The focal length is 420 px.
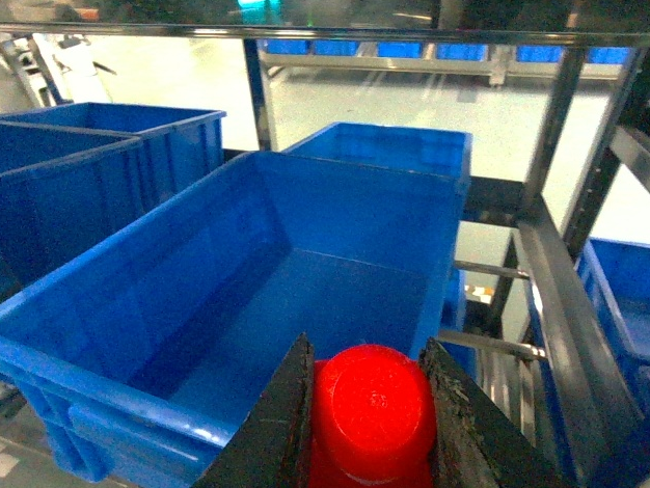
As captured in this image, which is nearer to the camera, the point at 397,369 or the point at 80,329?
the point at 397,369

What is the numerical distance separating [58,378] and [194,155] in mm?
844

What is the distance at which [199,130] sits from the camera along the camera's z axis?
1.04m

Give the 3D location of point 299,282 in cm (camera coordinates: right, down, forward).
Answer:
(-3.9, 5.9, 62.6)

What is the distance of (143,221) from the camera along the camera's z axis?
0.44 metres

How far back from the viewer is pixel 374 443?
0.246 feet

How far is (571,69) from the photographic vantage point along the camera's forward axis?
0.80 m

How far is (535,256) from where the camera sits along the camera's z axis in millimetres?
792

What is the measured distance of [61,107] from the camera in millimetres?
1152

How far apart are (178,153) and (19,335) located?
0.71 metres

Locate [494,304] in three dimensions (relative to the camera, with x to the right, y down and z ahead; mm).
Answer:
(460, 166, 1124)

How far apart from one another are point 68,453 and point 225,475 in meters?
0.39

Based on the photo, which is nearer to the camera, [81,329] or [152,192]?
[81,329]

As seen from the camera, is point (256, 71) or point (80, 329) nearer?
point (80, 329)

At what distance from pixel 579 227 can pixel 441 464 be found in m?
1.00

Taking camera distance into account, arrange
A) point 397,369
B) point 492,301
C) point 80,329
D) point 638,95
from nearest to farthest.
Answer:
1. point 397,369
2. point 80,329
3. point 638,95
4. point 492,301

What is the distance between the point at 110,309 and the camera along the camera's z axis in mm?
413

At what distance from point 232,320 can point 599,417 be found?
0.44 metres

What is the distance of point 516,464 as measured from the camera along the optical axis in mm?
62

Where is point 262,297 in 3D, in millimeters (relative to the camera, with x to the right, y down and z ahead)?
(-91, 78, 597)

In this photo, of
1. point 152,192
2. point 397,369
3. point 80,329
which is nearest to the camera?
point 397,369

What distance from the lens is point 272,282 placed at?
0.62 m
